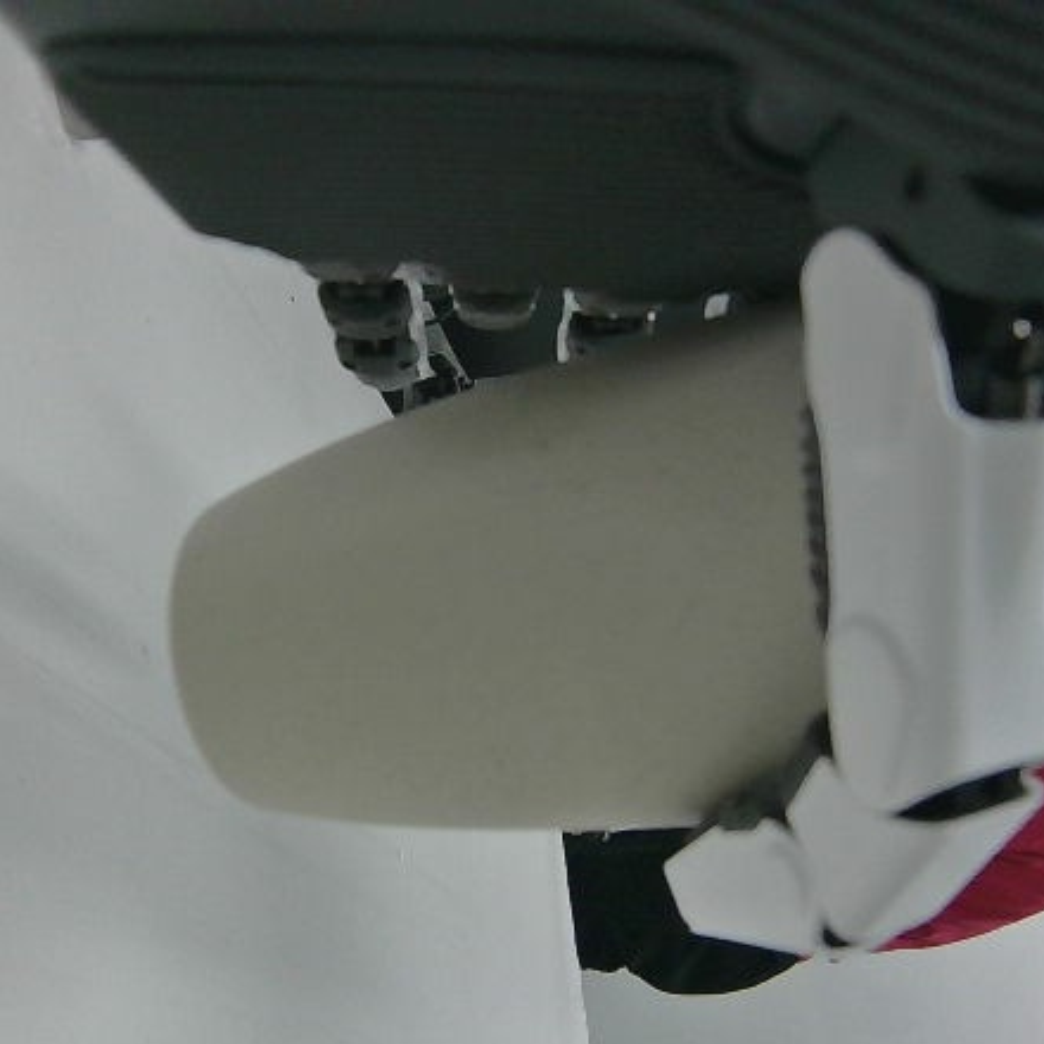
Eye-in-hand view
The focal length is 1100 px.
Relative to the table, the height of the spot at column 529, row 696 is 0.194 metres.
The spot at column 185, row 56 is 0.188 metres above the table.
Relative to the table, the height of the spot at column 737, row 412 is 0.222 metres.
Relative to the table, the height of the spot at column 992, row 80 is 0.236 metres.
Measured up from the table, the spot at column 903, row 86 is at 0.231 metres.
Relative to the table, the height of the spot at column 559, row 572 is 0.200 metres.
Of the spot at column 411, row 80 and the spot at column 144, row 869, the spot at column 144, row 869 is lower.
